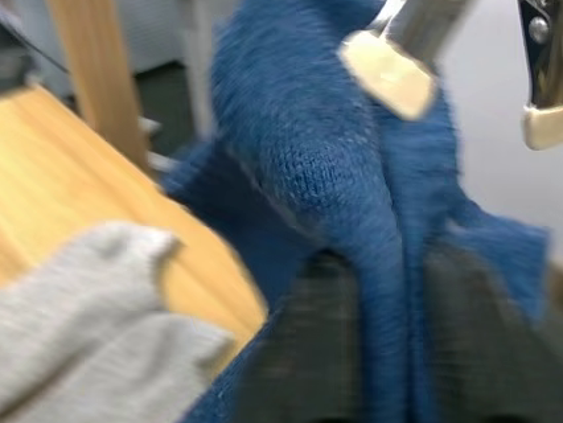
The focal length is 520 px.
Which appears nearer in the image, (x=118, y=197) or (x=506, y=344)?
(x=506, y=344)

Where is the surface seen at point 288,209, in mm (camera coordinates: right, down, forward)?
(1, 0, 97)

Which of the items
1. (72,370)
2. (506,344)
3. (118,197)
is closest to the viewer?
(506,344)

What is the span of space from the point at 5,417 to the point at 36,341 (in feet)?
0.13

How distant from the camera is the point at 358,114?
0.323ft

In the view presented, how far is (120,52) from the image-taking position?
0.44 m

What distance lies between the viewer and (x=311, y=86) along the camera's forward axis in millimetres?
100

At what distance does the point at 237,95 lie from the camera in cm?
10.5

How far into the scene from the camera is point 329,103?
0.10 meters

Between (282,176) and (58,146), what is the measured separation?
0.40 m

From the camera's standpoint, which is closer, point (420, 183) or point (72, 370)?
point (420, 183)

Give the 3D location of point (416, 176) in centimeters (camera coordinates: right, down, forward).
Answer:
(2.8, -0.7, 10.5)

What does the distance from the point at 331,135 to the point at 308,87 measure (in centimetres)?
1.2

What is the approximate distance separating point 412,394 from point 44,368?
0.25 metres

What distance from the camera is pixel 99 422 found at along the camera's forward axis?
25.3 cm

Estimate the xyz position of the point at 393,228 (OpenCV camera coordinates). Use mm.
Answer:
(19, 3, 88)

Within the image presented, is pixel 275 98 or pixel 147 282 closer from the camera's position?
pixel 275 98

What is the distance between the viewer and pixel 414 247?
92mm

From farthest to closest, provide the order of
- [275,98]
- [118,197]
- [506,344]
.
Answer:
[118,197] → [275,98] → [506,344]

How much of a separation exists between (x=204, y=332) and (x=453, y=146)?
207mm

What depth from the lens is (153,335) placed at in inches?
11.29

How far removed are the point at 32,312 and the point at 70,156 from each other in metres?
0.16

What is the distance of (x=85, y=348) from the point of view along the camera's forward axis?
288 mm
